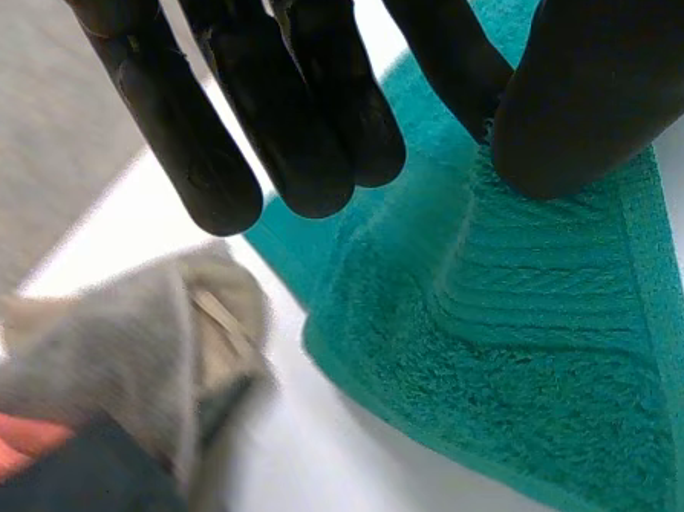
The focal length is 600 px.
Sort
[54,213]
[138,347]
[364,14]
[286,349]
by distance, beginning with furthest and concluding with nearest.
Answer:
[54,213] → [364,14] → [286,349] → [138,347]

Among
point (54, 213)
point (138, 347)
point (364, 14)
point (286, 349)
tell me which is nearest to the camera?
point (138, 347)

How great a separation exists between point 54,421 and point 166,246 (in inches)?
8.96

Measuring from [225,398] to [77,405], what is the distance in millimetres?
77

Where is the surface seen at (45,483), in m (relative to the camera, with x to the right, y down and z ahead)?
(-0.113, 0.087, 0.241)

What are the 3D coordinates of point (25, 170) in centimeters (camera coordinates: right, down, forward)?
(-32.9, -9.0, 64.2)

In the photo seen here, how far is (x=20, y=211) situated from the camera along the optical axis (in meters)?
0.654

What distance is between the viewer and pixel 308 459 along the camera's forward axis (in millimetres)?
307

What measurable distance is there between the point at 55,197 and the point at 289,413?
464 millimetres

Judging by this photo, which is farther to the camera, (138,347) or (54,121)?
(54,121)

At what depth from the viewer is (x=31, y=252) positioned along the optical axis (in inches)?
26.49

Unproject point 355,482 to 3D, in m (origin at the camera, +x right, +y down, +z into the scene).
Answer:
(0.007, 0.105, 0.284)

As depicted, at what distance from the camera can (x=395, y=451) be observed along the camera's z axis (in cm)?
28.0

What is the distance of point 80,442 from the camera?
25.1cm

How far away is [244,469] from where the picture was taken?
1.075 ft

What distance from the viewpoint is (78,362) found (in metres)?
0.309

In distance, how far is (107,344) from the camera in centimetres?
30.6

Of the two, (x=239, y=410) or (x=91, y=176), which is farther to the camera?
(x=91, y=176)

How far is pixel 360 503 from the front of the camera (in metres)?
0.277

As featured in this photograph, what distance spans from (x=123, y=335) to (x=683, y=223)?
0.268m

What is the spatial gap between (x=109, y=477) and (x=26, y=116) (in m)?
0.503

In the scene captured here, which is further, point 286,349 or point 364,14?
point 364,14
